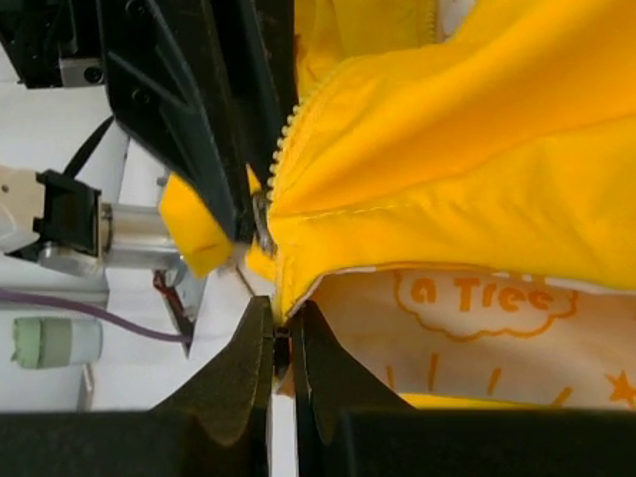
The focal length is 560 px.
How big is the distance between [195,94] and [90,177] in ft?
2.651

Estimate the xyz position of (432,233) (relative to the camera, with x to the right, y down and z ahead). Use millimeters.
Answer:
(26, -1, 129)

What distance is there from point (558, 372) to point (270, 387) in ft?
0.271

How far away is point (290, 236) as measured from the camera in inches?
5.34

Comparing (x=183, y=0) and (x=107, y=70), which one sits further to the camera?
(x=107, y=70)

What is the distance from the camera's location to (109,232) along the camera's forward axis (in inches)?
21.02

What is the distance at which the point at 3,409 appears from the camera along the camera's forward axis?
3.277 feet

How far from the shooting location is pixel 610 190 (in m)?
0.133

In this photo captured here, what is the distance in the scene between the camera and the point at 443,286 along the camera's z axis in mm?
144

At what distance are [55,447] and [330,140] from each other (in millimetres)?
119

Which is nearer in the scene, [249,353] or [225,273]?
[249,353]

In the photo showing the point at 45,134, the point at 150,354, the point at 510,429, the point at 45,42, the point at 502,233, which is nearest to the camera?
the point at 510,429

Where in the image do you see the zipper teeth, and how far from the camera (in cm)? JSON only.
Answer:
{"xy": [287, 129], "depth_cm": 14.9}

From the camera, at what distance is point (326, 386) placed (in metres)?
0.087

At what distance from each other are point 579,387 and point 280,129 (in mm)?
99

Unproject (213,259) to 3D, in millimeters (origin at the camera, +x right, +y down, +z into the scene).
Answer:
(-85, 17, 454)

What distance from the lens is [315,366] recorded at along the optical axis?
96 mm

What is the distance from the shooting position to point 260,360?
98mm
